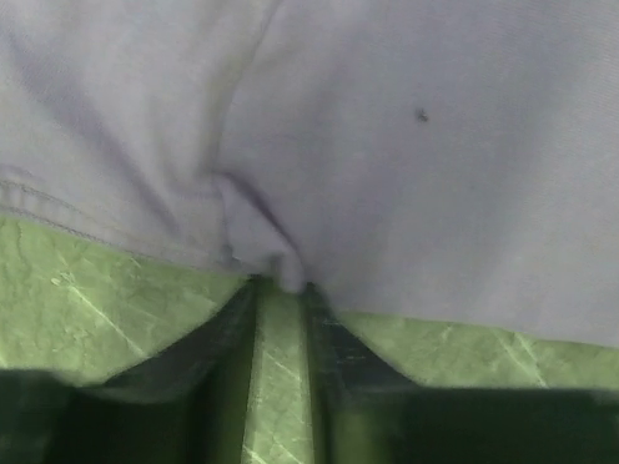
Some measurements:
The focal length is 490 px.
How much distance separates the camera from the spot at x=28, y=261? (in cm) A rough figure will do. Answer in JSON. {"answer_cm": 15}
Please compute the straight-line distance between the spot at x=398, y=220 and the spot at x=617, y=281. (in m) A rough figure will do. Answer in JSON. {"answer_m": 0.07}
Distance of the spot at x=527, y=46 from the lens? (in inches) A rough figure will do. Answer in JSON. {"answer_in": 5}
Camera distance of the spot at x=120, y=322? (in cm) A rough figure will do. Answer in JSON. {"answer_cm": 16}
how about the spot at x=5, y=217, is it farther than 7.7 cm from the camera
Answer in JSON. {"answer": true}
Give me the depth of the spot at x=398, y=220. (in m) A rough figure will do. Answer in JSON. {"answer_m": 0.14}
